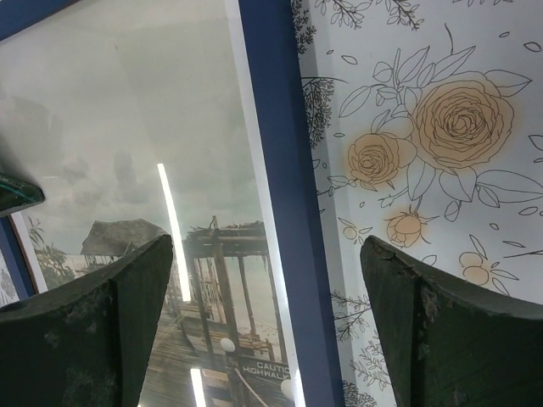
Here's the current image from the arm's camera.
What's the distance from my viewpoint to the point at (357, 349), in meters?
Looking through the camera, the point at (357, 349) is about 0.207 m away.
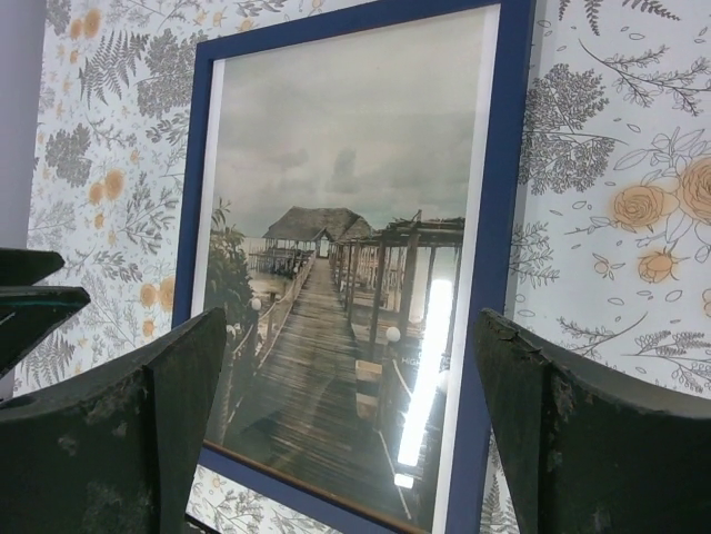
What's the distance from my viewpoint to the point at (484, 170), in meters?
Looking through the camera, the point at (484, 170) is about 0.313 m away.
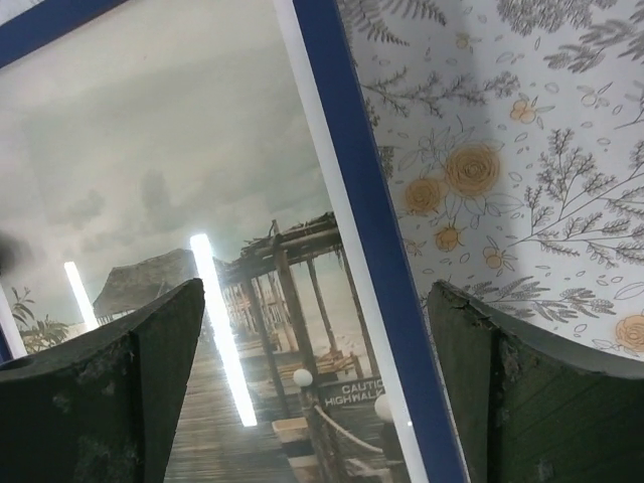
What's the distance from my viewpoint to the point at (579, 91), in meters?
Looking through the camera, the point at (579, 91) is about 0.261 m away.
